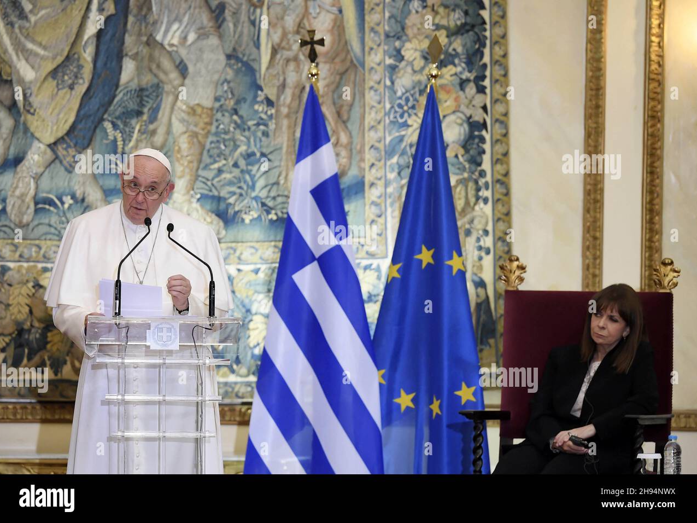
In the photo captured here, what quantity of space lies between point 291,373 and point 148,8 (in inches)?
119

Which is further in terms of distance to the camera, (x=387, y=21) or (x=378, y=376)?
(x=387, y=21)

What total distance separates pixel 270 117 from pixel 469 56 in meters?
1.30

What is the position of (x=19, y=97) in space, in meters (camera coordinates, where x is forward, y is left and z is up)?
(10.28, 2.01, 1.00)

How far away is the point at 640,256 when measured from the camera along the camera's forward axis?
1035 cm

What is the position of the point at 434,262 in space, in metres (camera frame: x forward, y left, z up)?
(9.17, -0.47, -0.01)

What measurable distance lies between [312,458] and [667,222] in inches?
126

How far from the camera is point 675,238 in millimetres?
10322

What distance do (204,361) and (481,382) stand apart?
410 cm

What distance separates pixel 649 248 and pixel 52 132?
3717 millimetres

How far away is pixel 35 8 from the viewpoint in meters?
10.3

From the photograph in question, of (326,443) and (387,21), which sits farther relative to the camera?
(387,21)

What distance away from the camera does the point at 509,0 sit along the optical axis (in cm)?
1052

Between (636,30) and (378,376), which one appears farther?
(636,30)

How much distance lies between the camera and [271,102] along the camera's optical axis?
10.4m

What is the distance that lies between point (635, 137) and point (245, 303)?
261 cm

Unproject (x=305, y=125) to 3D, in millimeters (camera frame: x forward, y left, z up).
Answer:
(9140, 235, 738)

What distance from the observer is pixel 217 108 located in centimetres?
1039

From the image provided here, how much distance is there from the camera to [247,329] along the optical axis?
10.3m

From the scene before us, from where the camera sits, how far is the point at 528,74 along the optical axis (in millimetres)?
10454

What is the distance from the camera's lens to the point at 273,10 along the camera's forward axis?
34.2ft
